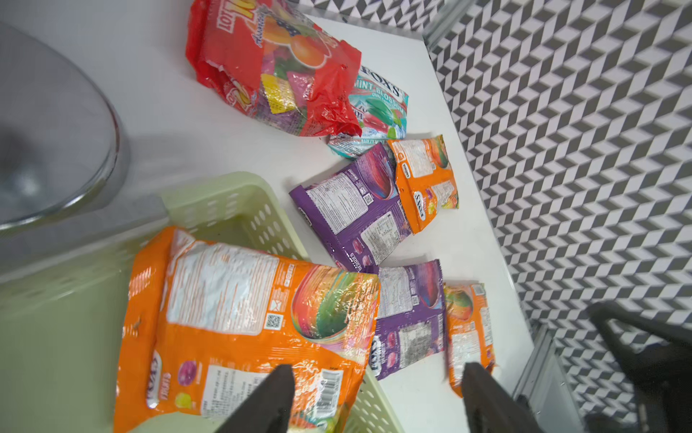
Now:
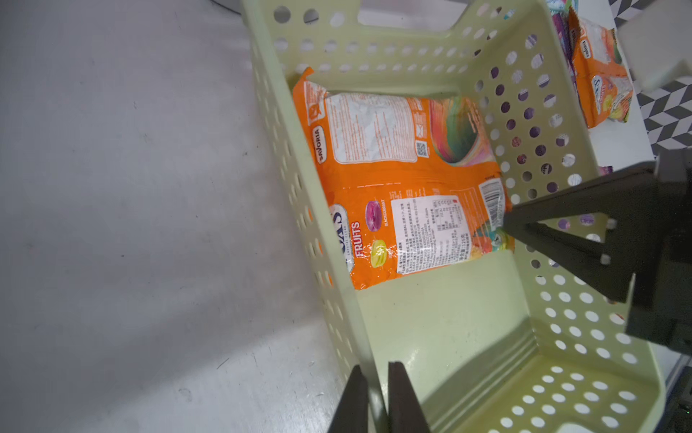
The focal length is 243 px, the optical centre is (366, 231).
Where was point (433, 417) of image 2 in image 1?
out of view
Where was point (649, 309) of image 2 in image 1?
moved
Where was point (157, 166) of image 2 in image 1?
out of view
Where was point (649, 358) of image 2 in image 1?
out of view
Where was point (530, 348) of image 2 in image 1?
out of view
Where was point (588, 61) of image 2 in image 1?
[406, 177]
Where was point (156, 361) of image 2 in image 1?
out of view
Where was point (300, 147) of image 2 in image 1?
moved
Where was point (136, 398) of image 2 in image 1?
out of view
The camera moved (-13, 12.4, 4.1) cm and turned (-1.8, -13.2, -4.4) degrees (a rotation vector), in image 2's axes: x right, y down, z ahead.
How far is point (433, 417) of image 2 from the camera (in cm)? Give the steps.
Same point in image 1: out of view, so can't triangulate
Estimated depth ≈ 18.3 cm
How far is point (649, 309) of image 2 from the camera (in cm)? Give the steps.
Same point in image 1: it moved, so can't triangulate
Estimated depth ≈ 12.4 cm
